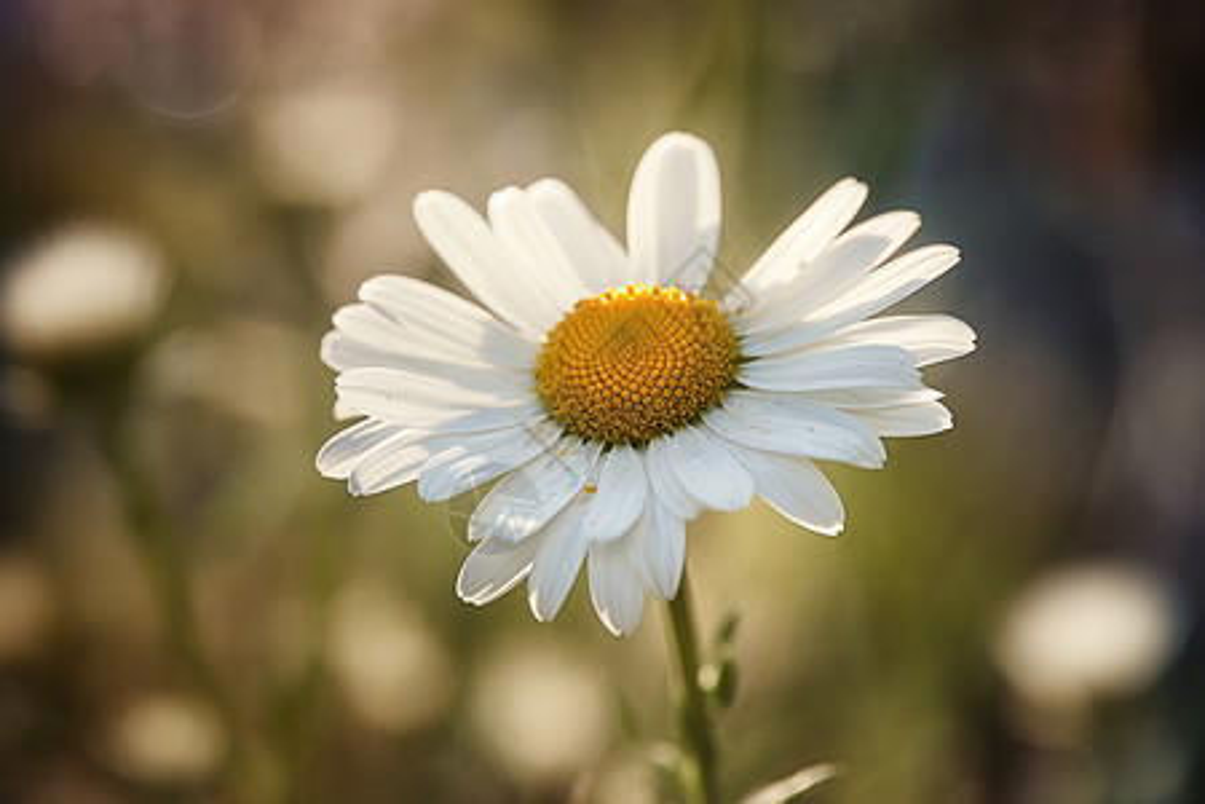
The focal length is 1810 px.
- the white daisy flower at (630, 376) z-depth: 13 cm.
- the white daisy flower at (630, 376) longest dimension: 5 cm.
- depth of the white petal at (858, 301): 13 cm.
